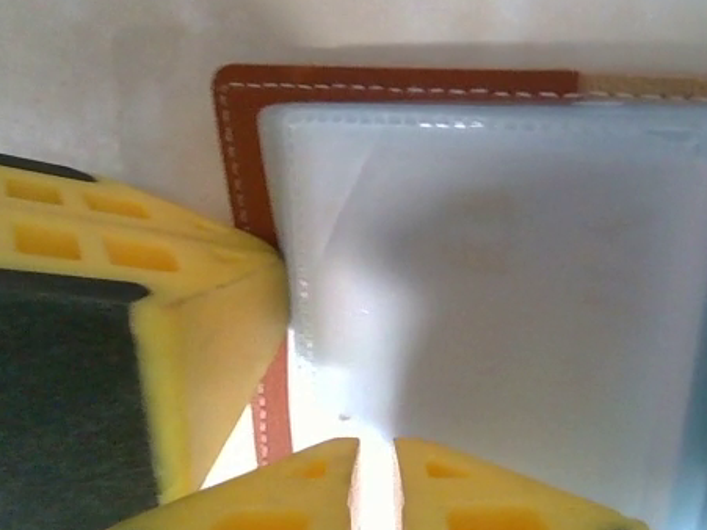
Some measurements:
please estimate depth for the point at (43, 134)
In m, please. 0.129 m
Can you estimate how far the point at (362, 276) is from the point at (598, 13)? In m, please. 0.051 m
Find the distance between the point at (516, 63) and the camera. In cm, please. 8.0 cm
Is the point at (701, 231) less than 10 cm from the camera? yes
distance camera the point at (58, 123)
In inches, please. 4.9 in
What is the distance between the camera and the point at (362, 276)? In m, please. 0.100 m
